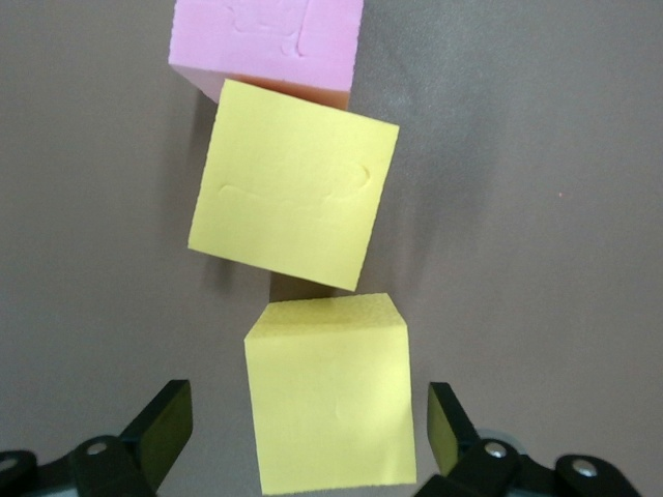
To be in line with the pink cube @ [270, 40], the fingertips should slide 11 millimeters left.
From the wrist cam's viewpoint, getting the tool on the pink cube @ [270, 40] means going up.
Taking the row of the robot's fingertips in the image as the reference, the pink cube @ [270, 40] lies above it.
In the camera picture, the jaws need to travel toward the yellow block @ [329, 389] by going up.
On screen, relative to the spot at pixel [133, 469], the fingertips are higher.
